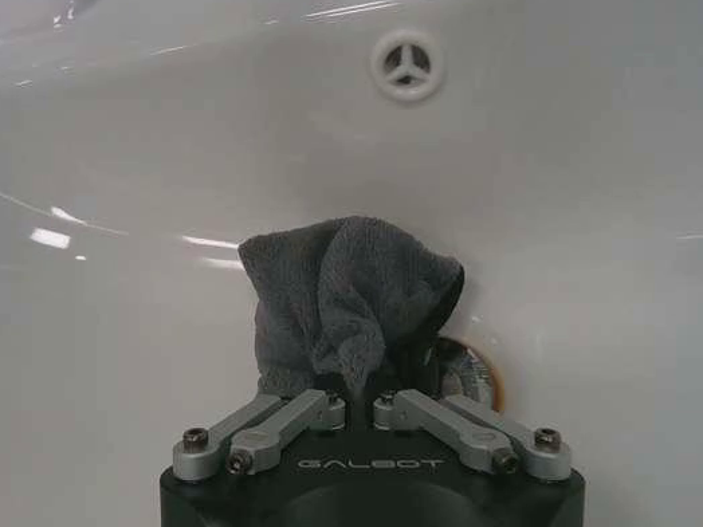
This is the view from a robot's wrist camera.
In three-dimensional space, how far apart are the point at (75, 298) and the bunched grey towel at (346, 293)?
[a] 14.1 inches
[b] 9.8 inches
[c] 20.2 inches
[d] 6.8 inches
[d]
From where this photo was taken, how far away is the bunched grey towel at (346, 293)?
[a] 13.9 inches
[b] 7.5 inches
[b]
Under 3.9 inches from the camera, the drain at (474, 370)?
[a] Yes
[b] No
[b]
